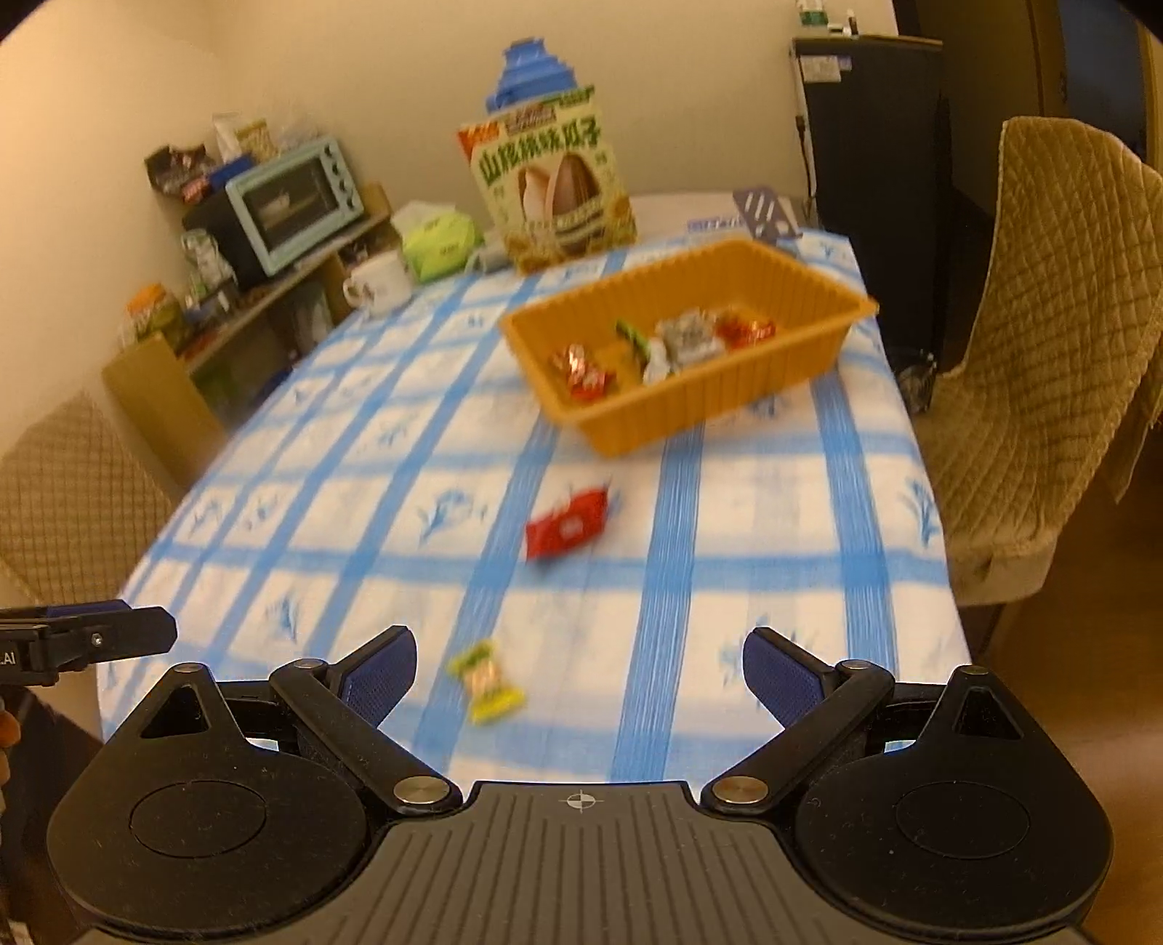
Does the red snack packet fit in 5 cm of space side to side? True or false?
true
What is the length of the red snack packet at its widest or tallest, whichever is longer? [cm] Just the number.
6.3
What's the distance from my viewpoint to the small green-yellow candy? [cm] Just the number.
29.4
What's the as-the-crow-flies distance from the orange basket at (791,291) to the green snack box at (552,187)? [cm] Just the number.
39.9
